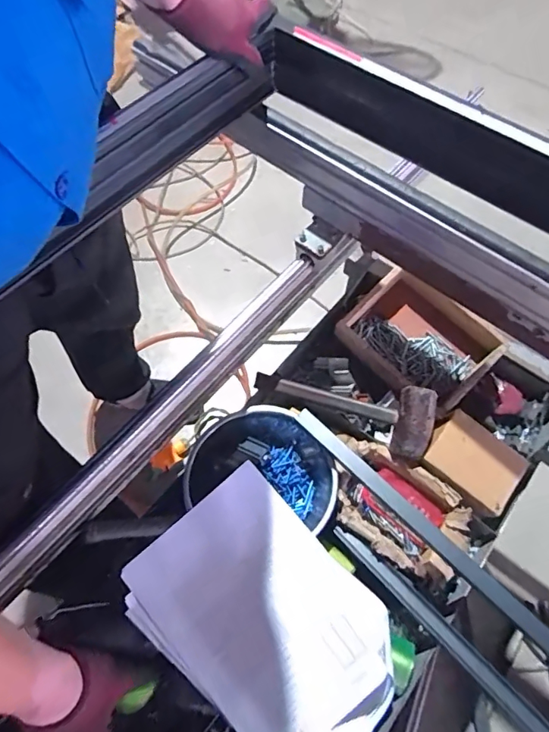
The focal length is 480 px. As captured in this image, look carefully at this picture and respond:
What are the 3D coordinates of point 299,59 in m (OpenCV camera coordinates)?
(0.033, -0.416, 0.648)

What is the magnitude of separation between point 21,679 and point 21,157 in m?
0.406

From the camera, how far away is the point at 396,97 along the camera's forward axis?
1.982ft

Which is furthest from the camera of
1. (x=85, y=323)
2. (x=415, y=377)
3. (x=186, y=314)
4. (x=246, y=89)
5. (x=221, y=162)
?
(x=221, y=162)

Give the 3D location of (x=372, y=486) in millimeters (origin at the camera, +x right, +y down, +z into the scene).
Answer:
(130, 159, 634)

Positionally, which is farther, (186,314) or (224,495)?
(186,314)

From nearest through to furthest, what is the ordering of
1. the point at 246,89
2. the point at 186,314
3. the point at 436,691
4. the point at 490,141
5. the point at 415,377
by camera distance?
1. the point at 490,141
2. the point at 246,89
3. the point at 415,377
4. the point at 436,691
5. the point at 186,314

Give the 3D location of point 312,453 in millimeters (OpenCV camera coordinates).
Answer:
(61, 139, 757)

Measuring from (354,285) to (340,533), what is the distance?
44.7 cm

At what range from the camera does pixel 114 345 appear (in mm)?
1169

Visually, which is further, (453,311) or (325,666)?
(453,311)

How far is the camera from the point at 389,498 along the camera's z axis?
624mm

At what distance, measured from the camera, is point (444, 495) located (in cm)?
68.7

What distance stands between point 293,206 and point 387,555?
57.75 inches

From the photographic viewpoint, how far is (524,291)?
1.829 ft

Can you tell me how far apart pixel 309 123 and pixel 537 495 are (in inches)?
36.64

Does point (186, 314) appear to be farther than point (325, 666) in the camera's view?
Yes

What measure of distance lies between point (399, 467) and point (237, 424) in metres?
0.255

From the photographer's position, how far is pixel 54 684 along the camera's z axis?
43.2cm

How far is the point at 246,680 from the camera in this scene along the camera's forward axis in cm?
55.6

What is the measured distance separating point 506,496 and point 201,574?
44.2 centimetres

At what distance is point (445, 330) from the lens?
835 mm

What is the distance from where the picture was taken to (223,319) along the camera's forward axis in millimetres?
1569
